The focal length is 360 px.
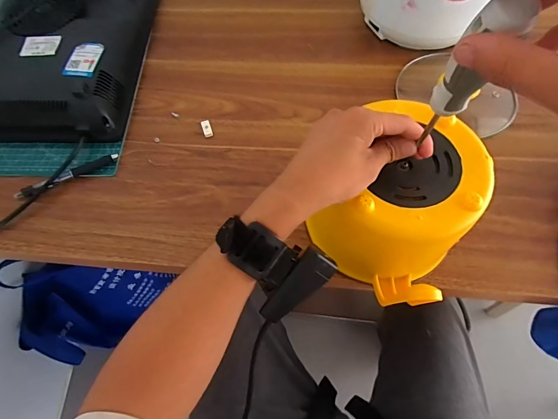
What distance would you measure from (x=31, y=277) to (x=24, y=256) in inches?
16.58

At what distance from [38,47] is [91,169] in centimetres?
22.0

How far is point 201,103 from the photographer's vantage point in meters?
0.534

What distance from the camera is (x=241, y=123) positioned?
516 millimetres

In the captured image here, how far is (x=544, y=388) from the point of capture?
1065 mm

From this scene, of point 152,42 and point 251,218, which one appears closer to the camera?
point 251,218

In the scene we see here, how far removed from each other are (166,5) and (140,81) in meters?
0.197

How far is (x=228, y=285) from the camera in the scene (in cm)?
26.3

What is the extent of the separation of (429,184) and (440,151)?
38mm

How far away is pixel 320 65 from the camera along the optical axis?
0.577 metres

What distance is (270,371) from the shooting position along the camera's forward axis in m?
0.556

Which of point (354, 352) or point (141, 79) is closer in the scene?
point (141, 79)

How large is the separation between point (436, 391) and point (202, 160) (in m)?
0.451

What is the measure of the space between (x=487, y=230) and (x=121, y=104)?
513 mm

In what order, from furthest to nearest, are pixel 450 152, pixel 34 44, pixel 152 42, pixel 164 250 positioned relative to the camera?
1. pixel 152 42
2. pixel 34 44
3. pixel 164 250
4. pixel 450 152

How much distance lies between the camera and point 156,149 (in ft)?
1.630

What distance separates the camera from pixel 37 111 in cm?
47.4

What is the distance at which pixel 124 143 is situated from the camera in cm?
49.9

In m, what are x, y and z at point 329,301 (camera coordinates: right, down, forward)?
(0.148, 0.273, 1.091)

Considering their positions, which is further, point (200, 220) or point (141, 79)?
point (141, 79)

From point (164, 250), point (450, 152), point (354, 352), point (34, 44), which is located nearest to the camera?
point (450, 152)

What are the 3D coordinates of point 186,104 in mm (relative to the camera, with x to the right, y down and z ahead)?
(-140, -159, 535)

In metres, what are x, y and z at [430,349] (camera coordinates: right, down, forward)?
(0.225, 0.209, 0.559)
